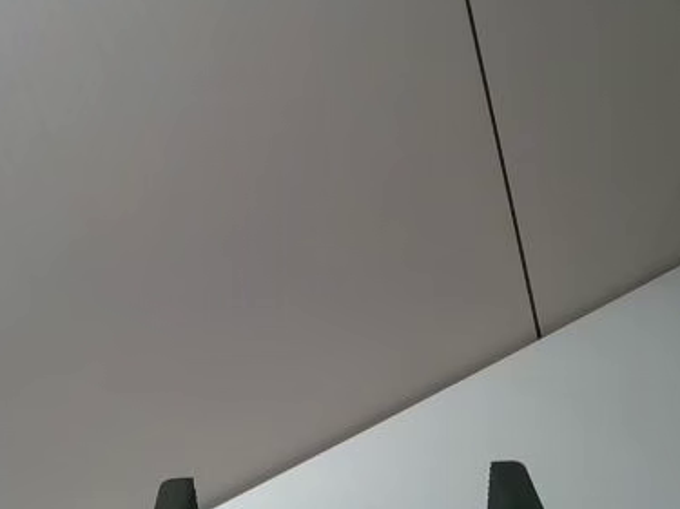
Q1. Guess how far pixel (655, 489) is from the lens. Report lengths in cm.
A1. 48.1 centimetres

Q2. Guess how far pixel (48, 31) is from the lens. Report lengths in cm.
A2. 46.6 centimetres

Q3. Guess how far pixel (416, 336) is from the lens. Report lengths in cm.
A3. 63.5 centimetres

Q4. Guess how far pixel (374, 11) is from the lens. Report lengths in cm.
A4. 56.6 centimetres

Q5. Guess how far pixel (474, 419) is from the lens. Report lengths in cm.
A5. 60.4 centimetres

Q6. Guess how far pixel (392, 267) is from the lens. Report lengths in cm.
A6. 61.2 centimetres

